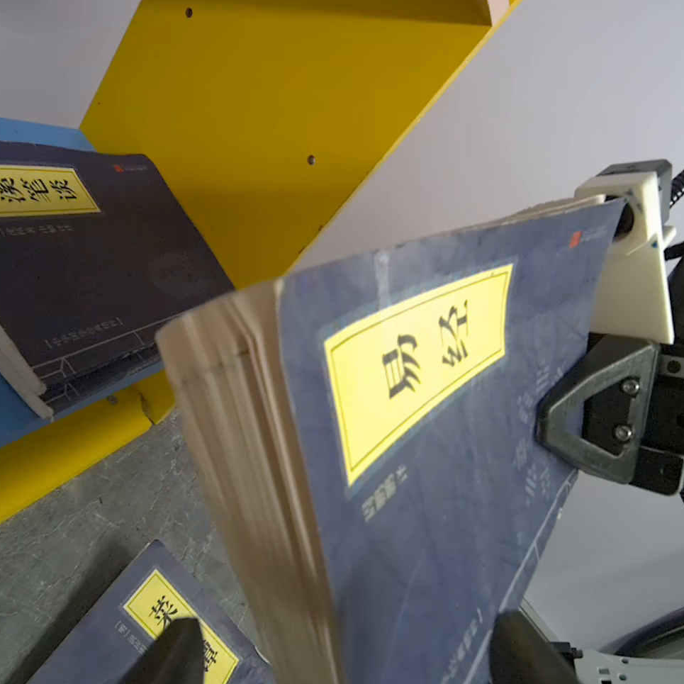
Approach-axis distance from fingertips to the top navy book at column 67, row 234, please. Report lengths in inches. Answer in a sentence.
Along the tool axis, the top navy book at column 67, row 234 sits beyond the tool tip by 8.6 inches.

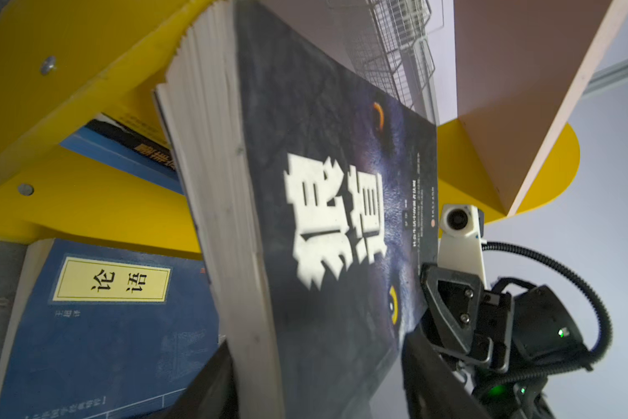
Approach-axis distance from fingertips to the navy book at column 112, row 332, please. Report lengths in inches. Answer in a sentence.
Along the tool axis, the navy book at column 112, row 332 sits beyond the tool tip by 3.9 inches.

